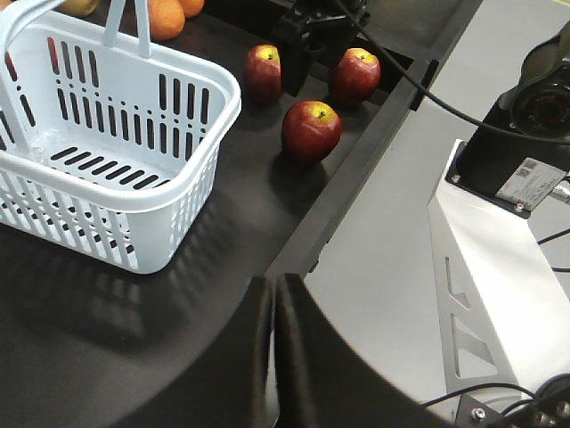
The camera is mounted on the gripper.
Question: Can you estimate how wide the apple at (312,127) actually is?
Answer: 0.081 meters

